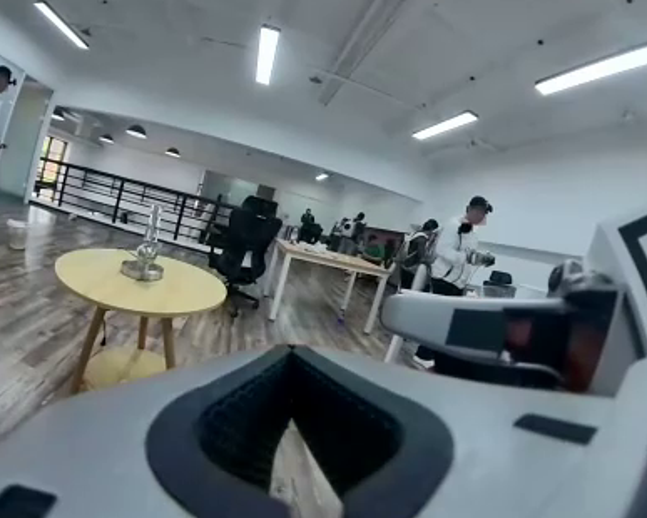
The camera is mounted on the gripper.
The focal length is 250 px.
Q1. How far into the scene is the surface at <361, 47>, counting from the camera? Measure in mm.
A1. 2698 mm

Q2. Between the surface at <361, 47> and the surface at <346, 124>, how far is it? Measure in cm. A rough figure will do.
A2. 184 cm

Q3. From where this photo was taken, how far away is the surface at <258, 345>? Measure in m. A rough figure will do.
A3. 1.97 m

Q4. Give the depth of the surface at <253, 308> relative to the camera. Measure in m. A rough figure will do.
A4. 2.65 m

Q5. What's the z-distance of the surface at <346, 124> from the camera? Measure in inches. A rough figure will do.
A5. 178 in

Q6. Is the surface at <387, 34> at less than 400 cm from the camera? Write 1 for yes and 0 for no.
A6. 1

